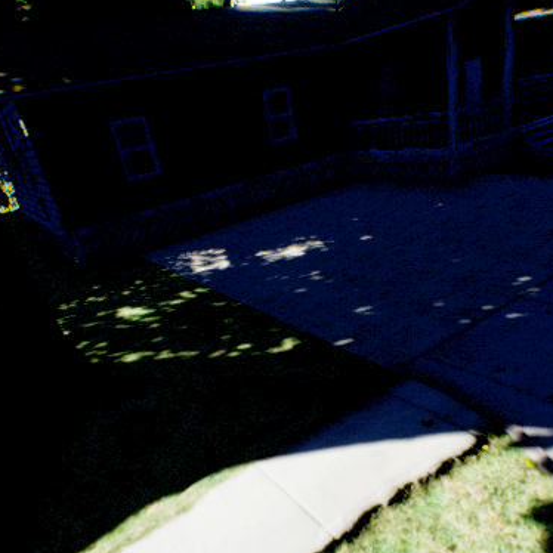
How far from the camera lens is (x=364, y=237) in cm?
1143

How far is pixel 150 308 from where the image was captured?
9.72 meters

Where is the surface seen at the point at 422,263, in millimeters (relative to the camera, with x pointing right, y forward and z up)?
(2792, 9066, 193)

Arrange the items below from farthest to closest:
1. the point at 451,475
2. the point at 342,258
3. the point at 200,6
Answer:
the point at 200,6 > the point at 342,258 > the point at 451,475

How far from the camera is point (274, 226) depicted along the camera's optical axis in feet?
46.5

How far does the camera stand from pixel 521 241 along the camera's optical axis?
9.14 m

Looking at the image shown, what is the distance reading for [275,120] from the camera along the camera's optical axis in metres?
21.0

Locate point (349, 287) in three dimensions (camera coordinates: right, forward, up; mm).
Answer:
(1354, 8668, -245)

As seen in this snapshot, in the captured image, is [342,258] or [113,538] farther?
[342,258]

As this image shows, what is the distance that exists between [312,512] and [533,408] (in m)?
2.48

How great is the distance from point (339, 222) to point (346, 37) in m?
6.28

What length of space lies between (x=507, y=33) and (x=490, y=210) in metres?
6.32

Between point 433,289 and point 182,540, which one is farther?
point 433,289

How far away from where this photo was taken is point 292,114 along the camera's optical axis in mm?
16761

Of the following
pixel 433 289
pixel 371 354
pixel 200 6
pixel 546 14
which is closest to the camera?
pixel 371 354

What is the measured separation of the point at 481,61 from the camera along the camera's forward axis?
21355 millimetres

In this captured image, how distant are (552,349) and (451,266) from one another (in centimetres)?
335

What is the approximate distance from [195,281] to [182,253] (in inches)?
110

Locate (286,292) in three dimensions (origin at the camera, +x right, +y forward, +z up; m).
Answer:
(0.20, 9.08, -0.34)

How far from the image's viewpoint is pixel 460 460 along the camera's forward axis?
4032mm

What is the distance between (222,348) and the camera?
7.35 meters

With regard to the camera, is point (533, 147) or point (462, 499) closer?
point (462, 499)

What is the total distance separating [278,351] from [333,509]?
10.7 ft
